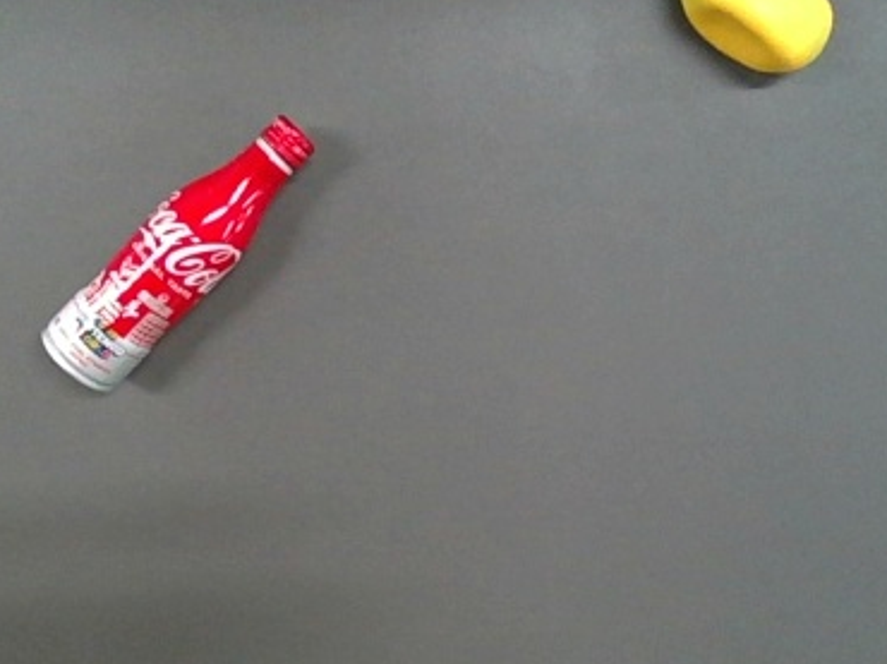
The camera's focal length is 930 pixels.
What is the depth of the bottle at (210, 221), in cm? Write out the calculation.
True size ≈ 19.0 cm
Endpoints: (65, 370), (300, 130)
Size in the image = √((300 - 65)² + (370 - 130)²) = 336 px
Depth = focal length · true size / size in the image = 930 · 19.0 / 336 = 52.6 cm
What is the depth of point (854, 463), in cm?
56.9
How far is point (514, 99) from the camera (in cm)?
53.5
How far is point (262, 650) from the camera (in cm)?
59.7
